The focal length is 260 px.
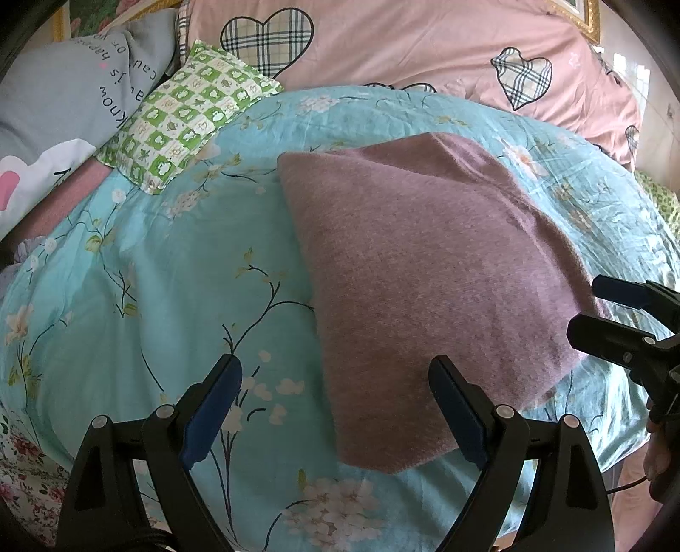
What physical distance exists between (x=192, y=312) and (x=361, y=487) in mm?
178

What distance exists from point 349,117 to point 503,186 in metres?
0.30

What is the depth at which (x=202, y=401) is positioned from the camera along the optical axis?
0.240 ft

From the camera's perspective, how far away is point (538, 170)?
0.34 m

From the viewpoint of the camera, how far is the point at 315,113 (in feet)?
1.29

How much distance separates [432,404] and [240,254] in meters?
0.20

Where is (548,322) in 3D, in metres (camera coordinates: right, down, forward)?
(0.134, 0.024, 0.124)

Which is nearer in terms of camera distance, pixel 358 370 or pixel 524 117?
pixel 358 370

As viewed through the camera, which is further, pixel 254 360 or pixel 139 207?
pixel 139 207

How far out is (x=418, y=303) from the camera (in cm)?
13.1

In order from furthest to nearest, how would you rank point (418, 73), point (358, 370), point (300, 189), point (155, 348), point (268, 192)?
point (418, 73)
point (268, 192)
point (300, 189)
point (155, 348)
point (358, 370)

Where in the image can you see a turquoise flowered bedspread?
[161, 263]

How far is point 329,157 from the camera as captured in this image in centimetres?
22.7

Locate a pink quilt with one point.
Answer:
(425, 55)

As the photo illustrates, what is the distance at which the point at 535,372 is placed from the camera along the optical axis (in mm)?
111

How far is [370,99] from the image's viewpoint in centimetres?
41.1

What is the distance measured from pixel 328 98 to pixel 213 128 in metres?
0.23

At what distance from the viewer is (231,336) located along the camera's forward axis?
0.18 metres

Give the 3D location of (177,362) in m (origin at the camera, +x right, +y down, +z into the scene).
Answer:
(-0.115, 0.057, 0.159)
